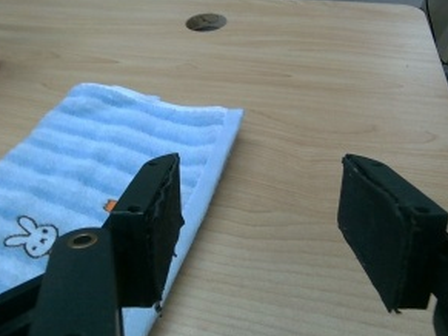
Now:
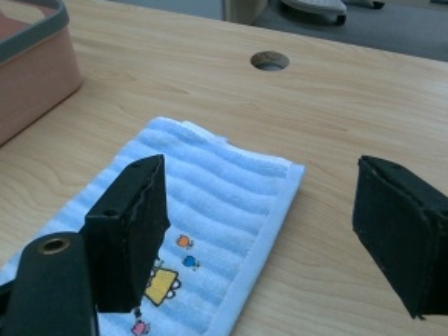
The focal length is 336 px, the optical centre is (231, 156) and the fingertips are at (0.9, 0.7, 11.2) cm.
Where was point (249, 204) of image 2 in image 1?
[186, 158]
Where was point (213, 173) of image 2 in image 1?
[144, 132]
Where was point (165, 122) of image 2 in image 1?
[88, 87]
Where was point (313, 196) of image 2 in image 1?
[258, 143]
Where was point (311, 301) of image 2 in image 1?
[262, 248]
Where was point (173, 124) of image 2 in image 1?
[96, 87]
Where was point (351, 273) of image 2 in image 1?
[305, 214]
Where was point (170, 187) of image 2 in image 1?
[94, 151]
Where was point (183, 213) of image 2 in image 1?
[110, 176]
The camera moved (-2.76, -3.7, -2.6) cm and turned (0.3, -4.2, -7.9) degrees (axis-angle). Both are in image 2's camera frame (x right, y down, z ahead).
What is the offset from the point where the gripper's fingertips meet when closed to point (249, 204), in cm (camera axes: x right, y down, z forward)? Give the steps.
In image 1: (186, 158)
Lens distortion: small
Corrected for the turn = (186, 158) rotated by (-0.3, 4.2, 7.9) degrees = (211, 155)
Parallax in y = 155 - 204 = -49 px
Pixels from centre = 155 - 156 = -1 px
Depth = (focal length * move down - pixels from centre * move ahead) / parallax = (336 * (-3.7) - (-1) * (-2.6)) / (-49) = (-1243.2 - 2.6) / (-49) = -1245.8 / (-49) = 25.4 cm
Right of the camera = (x - centre x) * depth / focal length = (249 - 231) * 25.4 / 336 = 1.4 cm
Down from the camera = (y - centre y) * depth / focal length = (204 - 156) * 25.4 / 336 = 3.6 cm
Offset = (right, down, depth) - fingertips = (1.4, 3.6, 25.4) - (0.9, 0.7, 11.2) = (0.5, 2.9, 14.2) cm
Is that point where the fingertips would close? no
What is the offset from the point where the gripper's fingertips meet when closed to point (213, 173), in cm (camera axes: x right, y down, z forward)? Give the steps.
In image 1: (144, 132)
Lens distortion: small
Corrected for the turn = (144, 132) rotated by (-0.3, 4.2, 7.9) degrees = (174, 124)
Parallax in y = 124 - 173 = -49 px
Pixels from centre = 124 - 156 = -32 px
Depth = (focal length * move down - pixels from centre * move ahead) / parallax = (336 * (-3.7) - (-32) * (-2.6)) / (-49) = (-1243.2 - 83.2) / (-49) = -1326.4 / (-49) = 27.1 cm
Right of the camera = (x - centre x) * depth / focal length = (213 - 231) * 27.1 / 336 = -1.5 cm
Down from the camera = (y - centre y) * depth / focal length = (173 - 156) * 27.1 / 336 = 1.4 cm
Offset = (right, down, depth) - fingertips = (-1.5, 1.4, 27.1) - (0.9, 0.7, 11.2) = (-2.4, 0.7, 15.9) cm
Is that point where the fingertips would close? no
